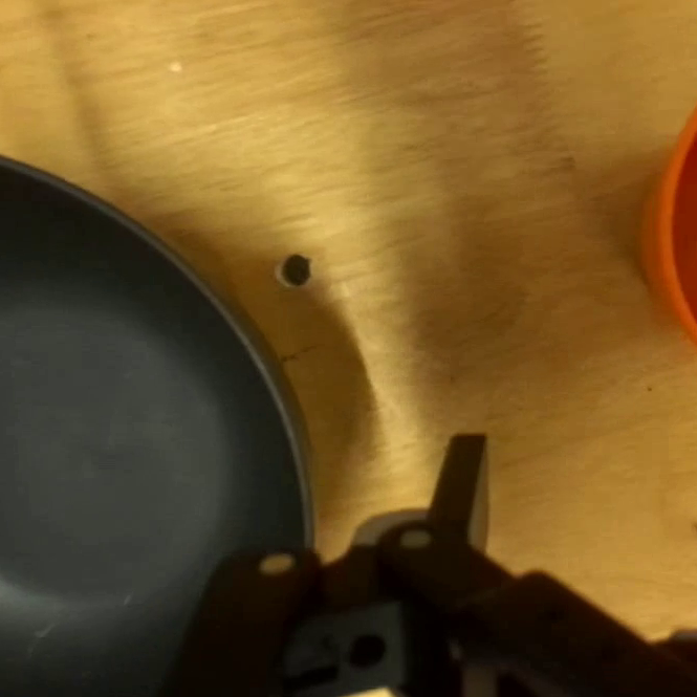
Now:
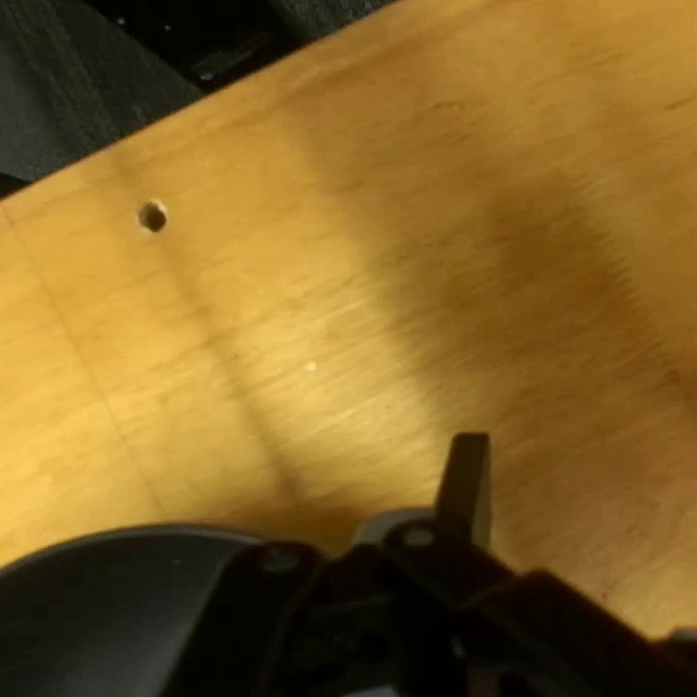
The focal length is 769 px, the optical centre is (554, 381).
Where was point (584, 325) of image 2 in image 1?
[484, 87]
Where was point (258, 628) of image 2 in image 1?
on the gripper
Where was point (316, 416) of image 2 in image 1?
[173, 124]
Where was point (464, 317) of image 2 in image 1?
[357, 49]
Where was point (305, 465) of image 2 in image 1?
[151, 177]
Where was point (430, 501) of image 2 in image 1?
[286, 244]
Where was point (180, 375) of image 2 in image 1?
[21, 43]
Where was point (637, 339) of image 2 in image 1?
[538, 114]
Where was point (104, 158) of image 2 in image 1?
out of view
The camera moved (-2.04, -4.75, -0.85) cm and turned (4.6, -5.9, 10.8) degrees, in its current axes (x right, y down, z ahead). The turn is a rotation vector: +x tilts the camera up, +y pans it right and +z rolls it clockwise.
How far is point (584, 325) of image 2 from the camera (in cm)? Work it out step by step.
Match in image 1: (484, 87)
Lens distortion: small
With the camera's turn undone = (484, 87) rotated by (-4.6, 5.9, -10.8) degrees = (517, 168)
Parallax in y = 168 - 325 = -157 px
Pixels from centre = 168 - 381 = -213 px
Depth = (focal length * move down - pixels from centre * move ahead) / parallax = (769 * (-4.75) - (-213) * (-0.85)) / (-157) = (-3652.75 - 181.05) / (-157) = -3833.8 / (-157) = 24.4 cm
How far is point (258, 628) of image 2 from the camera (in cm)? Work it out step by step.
Match in image 1: it moves with the camera, so can't triangulate
Depth by eye ~ 9.4 cm
